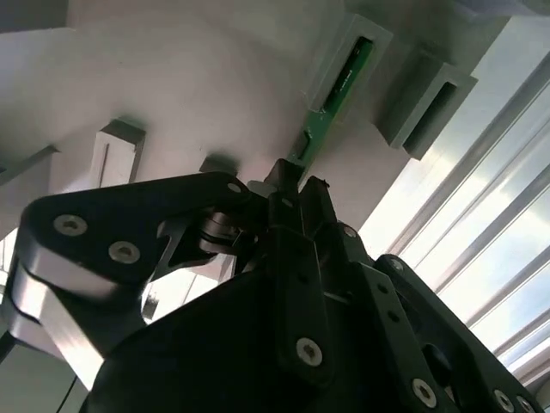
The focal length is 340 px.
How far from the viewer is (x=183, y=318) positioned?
6.9cm

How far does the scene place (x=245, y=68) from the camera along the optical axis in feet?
0.471

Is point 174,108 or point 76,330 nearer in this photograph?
point 76,330

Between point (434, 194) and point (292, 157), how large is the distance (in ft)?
0.264

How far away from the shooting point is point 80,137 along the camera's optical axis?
0.163 metres

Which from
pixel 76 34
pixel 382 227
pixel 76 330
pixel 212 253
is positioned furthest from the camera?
pixel 382 227

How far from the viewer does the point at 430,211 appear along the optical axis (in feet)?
0.605

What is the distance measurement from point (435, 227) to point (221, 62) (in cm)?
14.2

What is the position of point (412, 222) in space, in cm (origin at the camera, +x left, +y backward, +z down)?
(-7.7, -18.9, 1.0)

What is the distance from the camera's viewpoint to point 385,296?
0.296ft

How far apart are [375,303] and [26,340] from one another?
0.285 ft

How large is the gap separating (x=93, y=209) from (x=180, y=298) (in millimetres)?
164

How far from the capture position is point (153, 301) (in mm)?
234

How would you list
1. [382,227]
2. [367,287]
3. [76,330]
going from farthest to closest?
[382,227]
[367,287]
[76,330]

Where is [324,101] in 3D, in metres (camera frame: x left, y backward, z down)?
(-0.020, -0.132, -0.040)

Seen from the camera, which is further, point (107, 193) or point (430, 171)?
point (430, 171)

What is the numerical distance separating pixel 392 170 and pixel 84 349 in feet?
0.475

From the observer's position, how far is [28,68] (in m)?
0.147

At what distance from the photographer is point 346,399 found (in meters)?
0.066

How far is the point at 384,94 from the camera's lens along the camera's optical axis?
0.481 feet

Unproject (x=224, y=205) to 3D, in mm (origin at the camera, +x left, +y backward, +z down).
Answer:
(16, -109, 0)

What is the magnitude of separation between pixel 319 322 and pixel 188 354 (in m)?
0.028

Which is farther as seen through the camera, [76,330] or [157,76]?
[157,76]
